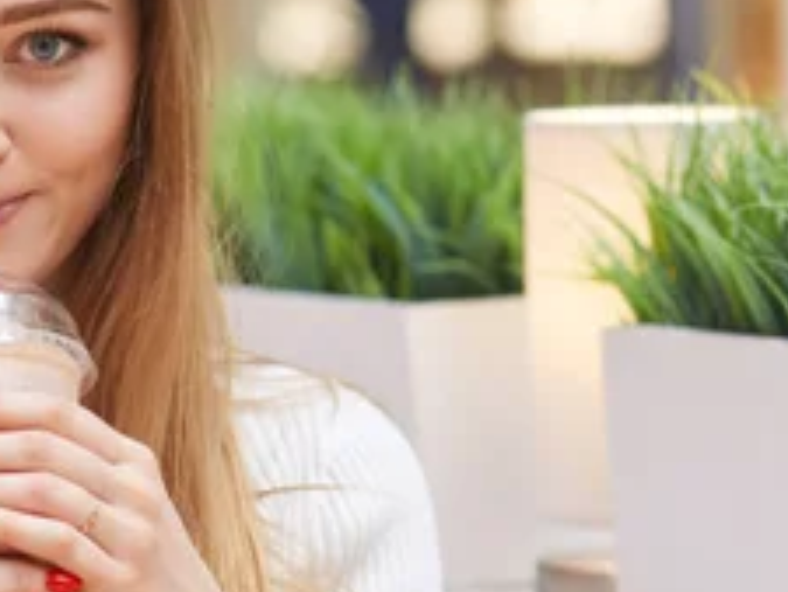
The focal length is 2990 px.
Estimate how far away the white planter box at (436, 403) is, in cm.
242.2
